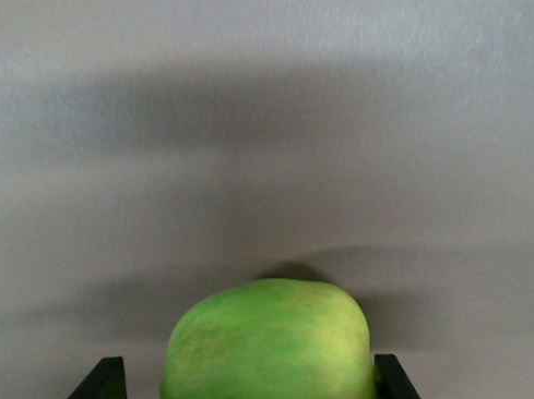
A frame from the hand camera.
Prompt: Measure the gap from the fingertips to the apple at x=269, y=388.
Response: Measured at the fingertips, my distance to the apple at x=269, y=388 is 46 mm.

